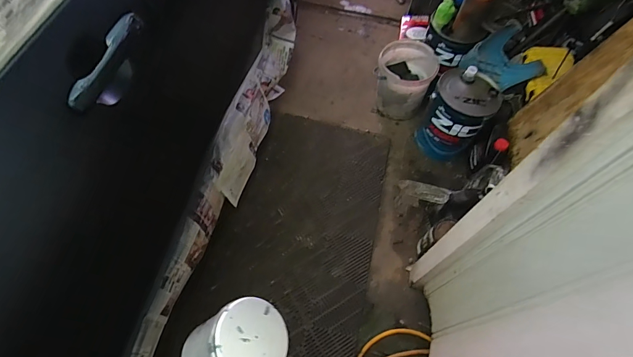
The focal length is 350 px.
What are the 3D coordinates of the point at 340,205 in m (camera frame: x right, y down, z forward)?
(0.113, 0.127, 1.628)

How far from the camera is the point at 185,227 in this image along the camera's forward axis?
1195 mm

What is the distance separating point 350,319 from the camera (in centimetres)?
140.5

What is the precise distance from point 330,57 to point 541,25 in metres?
1.128

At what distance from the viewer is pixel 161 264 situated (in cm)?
109.9

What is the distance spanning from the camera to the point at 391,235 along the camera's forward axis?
1.627 meters

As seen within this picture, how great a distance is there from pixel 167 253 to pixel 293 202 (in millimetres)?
660

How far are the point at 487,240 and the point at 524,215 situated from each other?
164 mm

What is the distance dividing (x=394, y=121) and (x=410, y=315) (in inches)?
39.90

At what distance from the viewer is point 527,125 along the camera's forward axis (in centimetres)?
154.1

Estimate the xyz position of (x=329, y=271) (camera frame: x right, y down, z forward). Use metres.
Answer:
(0.056, 0.395, 1.499)

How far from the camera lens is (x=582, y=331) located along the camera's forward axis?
63.6 centimetres

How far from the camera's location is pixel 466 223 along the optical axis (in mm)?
1037

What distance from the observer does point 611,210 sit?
23.71 inches

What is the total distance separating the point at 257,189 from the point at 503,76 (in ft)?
4.503

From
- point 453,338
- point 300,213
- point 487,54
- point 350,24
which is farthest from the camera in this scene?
point 350,24

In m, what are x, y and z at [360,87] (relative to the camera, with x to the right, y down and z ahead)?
(0.257, -0.530, 2.052)

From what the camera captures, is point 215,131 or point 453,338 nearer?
point 453,338

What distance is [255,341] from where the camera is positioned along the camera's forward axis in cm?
34.2

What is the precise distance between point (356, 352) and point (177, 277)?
718mm

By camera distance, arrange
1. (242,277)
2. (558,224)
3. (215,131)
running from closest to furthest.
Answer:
(558,224), (215,131), (242,277)

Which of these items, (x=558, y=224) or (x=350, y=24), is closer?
(x=558, y=224)

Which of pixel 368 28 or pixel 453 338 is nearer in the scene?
pixel 453 338
